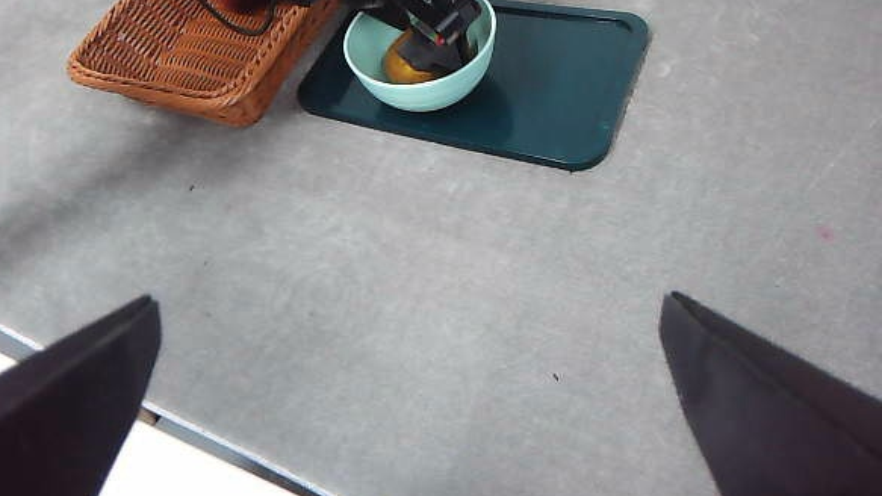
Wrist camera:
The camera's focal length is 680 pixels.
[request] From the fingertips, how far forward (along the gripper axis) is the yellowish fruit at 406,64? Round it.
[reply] 0.42 metres.
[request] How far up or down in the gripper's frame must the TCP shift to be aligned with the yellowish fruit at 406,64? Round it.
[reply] 0.06 metres down.
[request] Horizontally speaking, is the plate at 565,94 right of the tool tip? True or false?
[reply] True.
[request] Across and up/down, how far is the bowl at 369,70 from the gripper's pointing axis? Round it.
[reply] 0.03 metres left, 0.06 metres down.
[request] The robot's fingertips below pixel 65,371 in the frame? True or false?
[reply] False.
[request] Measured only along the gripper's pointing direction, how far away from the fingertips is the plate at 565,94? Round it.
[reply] 0.41 metres.
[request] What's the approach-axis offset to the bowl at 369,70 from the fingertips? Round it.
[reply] 0.42 metres.
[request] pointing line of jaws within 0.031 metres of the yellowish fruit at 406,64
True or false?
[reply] False.
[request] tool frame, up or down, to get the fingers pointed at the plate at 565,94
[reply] Down.
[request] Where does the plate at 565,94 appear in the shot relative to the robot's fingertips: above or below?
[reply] Above.
